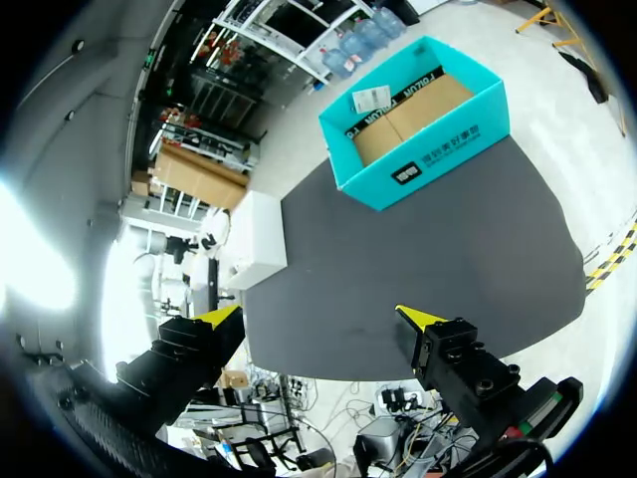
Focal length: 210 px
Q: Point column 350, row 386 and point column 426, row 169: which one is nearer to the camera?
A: I'd say point column 426, row 169.
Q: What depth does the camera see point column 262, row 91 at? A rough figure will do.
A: That's 2.91 m.
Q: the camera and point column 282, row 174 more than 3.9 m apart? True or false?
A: false
